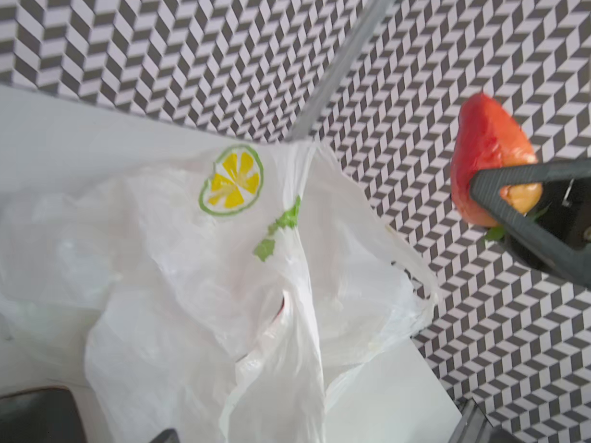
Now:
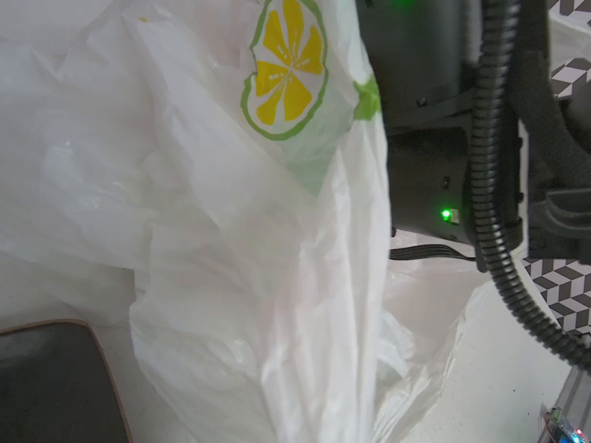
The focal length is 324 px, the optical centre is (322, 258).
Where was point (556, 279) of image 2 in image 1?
[442, 355]
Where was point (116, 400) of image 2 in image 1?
[83, 442]
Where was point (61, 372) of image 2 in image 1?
[46, 422]
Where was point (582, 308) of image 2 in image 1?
[463, 377]
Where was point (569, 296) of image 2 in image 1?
[453, 368]
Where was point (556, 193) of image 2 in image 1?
moved
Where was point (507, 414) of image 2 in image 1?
out of view
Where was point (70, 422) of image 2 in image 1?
out of view
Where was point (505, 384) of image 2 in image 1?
[396, 440]
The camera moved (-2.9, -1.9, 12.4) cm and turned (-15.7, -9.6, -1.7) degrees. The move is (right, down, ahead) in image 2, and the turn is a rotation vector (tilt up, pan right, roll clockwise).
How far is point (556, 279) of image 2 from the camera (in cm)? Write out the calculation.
In image 1: (442, 355)
Lens distortion: small, but non-square pixels can throw off triangulation
Estimated depth ≈ 56.1 cm
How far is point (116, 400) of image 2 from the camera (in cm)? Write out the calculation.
In image 1: (83, 442)
Lens distortion: small, but non-square pixels can throw off triangulation
Estimated depth ≈ 16.9 cm
